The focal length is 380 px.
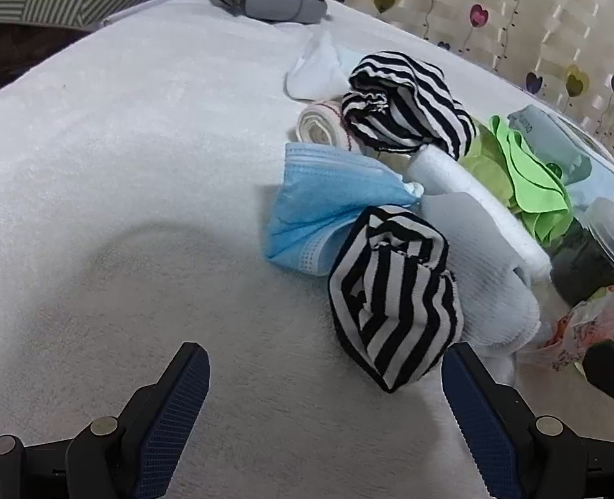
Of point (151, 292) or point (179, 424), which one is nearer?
point (179, 424)

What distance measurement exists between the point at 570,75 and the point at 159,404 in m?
0.94

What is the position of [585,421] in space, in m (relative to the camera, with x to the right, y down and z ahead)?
(0.153, 0.096, 0.155)

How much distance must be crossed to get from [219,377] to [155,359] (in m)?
0.03

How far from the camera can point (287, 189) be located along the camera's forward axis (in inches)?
5.89

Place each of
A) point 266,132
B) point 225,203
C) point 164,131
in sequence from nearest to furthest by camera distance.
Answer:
1. point 225,203
2. point 164,131
3. point 266,132

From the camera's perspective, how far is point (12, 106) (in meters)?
0.20

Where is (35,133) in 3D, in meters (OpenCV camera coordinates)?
(-0.169, -0.071, 0.185)

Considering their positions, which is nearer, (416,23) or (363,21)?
(363,21)

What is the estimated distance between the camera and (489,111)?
398 millimetres

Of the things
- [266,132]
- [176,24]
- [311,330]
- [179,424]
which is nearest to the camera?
[179,424]

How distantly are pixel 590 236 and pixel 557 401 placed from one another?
10.8 cm

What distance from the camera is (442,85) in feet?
0.60

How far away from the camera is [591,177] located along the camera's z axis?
226 millimetres

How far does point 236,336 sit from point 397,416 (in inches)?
2.81

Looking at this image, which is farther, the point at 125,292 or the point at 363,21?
the point at 363,21

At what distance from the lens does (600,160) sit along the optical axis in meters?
0.23

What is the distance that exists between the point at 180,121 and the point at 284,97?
0.291 feet

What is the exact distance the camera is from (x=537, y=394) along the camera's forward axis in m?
0.16

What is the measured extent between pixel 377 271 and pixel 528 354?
100 mm

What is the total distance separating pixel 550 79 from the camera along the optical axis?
2.100 feet

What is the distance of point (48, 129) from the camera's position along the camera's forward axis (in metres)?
0.19

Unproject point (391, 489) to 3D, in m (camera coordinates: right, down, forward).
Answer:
(0.030, 0.089, 0.119)
